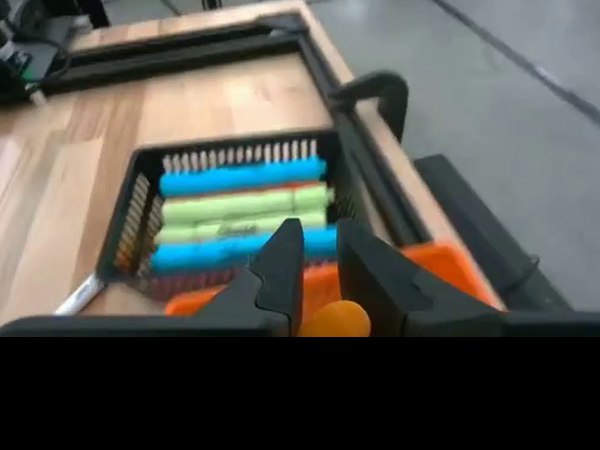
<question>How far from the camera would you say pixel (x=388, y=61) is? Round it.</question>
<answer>around 204 centimetres</answer>
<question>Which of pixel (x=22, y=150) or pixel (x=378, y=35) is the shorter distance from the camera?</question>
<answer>pixel (x=22, y=150)</answer>
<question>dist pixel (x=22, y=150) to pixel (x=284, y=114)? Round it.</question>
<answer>around 26 centimetres</answer>
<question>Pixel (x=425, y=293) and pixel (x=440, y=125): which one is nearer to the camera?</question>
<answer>pixel (x=425, y=293)</answer>
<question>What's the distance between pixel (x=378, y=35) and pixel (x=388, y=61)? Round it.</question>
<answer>around 30 centimetres</answer>
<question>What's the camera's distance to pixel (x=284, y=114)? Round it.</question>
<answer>around 39 centimetres</answer>
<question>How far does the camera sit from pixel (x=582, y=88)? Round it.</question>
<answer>around 179 centimetres</answer>
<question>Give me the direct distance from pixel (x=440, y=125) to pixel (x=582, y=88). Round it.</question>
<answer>around 72 centimetres</answer>
